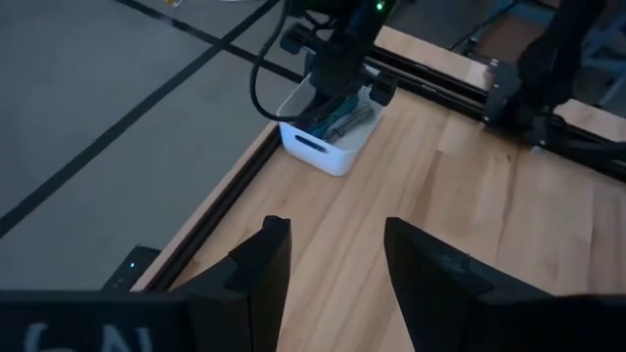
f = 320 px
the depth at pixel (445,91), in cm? Looks like 64.7cm.
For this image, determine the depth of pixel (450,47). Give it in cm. 218.2cm from the camera.
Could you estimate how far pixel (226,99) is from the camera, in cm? It's 175.0cm away.
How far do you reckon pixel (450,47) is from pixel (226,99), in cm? About 156.6cm, straight-line.
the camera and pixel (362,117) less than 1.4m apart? Yes.
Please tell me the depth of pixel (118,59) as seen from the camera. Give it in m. It's 1.828m away.
